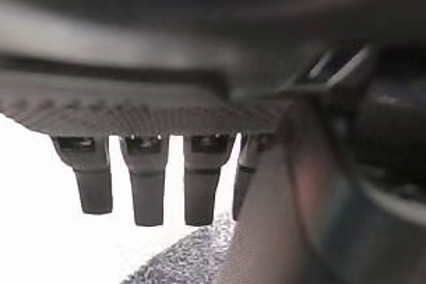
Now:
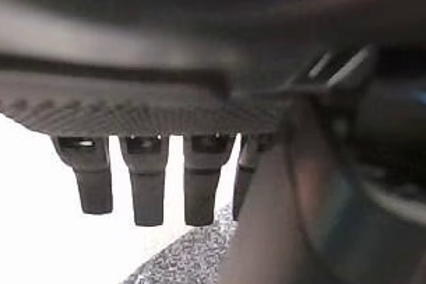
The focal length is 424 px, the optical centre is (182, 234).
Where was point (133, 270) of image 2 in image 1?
[144, 262]
